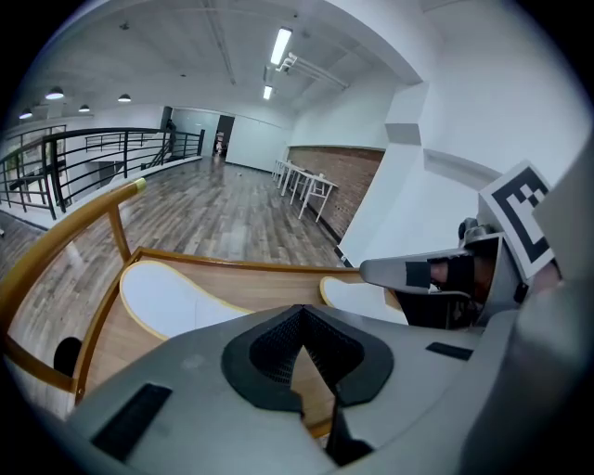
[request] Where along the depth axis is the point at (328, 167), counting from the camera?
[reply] 2.65 meters.
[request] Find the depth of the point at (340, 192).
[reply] 2.25 meters.
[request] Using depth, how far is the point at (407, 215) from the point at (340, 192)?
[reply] 1.25 meters.
